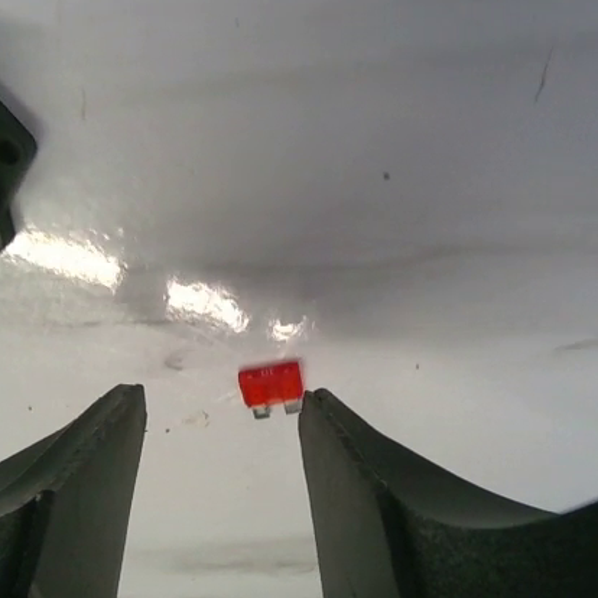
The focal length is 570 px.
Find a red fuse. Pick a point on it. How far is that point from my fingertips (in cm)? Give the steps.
Where the fingertips would meet: at (210, 398), depth ≈ 14.9 cm
Red fuse: at (267, 384), depth ≈ 17.9 cm
Forward = object depth - fingertip depth = 17.9 - 14.9 = 3.0 cm
Right of the fingertips ≈ 1.7 cm
Down from the fingertips ≈ -0.1 cm
Distance = √(forward² + right² + down²) = √(3.0² + 1.7² + (-0.1)²) = 3.4 cm
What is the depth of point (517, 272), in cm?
16.1
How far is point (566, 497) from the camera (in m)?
0.21
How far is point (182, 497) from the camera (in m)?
0.21
